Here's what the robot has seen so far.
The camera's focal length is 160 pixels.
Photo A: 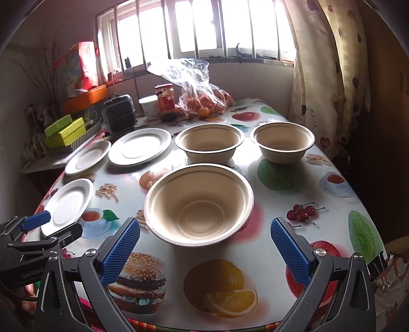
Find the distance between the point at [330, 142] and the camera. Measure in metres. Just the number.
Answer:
0.444
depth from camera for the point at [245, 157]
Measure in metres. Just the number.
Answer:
0.315
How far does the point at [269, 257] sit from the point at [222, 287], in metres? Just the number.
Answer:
0.064
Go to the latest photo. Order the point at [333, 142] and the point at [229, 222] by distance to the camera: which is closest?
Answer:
point at [229, 222]
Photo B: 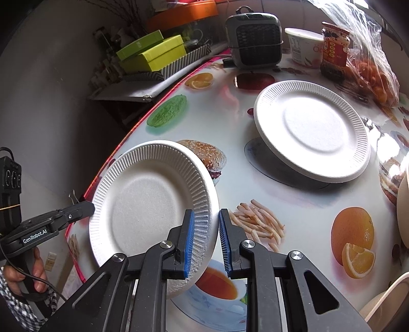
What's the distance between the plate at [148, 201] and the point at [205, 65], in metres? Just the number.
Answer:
0.398
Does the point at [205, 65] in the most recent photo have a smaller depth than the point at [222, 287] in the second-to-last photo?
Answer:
no
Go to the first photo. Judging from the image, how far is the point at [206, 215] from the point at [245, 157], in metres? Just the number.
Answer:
0.156
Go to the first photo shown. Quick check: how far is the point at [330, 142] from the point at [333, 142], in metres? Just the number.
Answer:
0.012
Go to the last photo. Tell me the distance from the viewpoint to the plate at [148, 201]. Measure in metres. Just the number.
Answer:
0.159
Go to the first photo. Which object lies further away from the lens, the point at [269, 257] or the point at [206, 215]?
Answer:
point at [206, 215]
